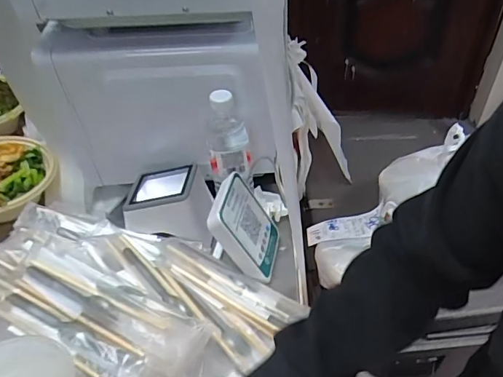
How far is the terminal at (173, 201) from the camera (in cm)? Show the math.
Edge pixels: (123, 205), (212, 205)
Real size: about 13.5 cm
Size in the image = 212 - 123 = 89 px
Focal length: about 440 px
Distance = focal length * real size / size in the image = 440 * 13.5 / 89 = 66.7 cm
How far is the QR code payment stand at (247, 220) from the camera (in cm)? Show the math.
Edge pixels: (234, 172), (268, 282)
Real size: about 16.4 cm
Size in the image = sqrt((268 - 234)^2 + (282 - 172)^2) = 115 px
Distance = focal length * real size / size in the image = 440 * 16.4 / 115 = 62.7 cm
